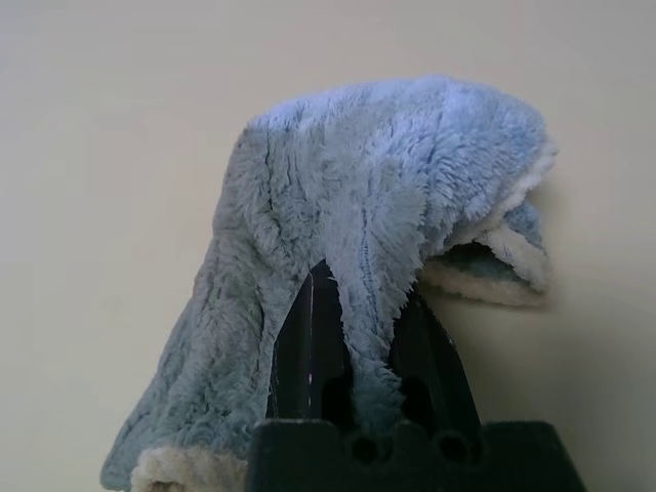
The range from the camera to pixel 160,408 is 4.7 inches.
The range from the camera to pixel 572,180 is 6.0 inches.
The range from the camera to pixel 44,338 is 6.3 inches.
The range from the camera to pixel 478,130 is 4.5 inches.
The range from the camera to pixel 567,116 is 6.5 inches.
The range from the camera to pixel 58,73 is 9.5 inches.
